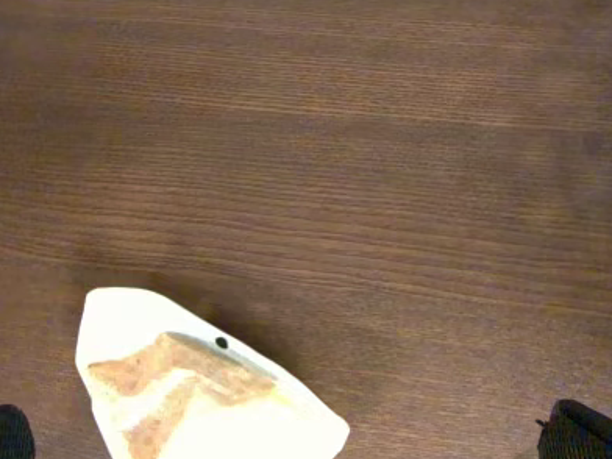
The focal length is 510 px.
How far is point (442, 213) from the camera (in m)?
0.291
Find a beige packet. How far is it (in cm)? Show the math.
Position in the image: (222, 433)
Edge pixels: (97, 420), (296, 380)
Apparent span = √((296 - 97)² + (420 - 380)²) = 203 px
Real span ≈ 10.2 cm
Distance from the camera = focal length × real span / apparent span = 510 × 10.2 / 203 = 25.6 cm
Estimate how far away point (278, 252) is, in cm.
29.9
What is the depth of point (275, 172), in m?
0.309
